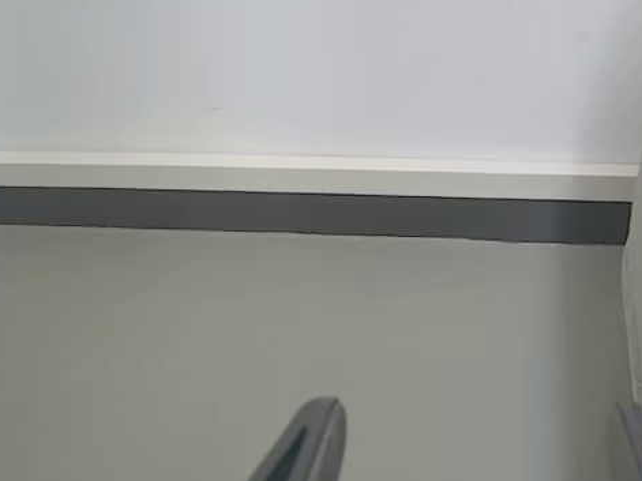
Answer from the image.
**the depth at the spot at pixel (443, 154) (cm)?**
51.2 cm

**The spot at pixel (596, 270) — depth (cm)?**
49.3 cm

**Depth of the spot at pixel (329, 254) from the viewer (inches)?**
21.5 in

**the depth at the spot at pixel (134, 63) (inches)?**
20.9 in

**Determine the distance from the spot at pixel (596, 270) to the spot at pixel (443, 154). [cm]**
14.5 cm

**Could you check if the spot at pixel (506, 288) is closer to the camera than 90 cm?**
yes

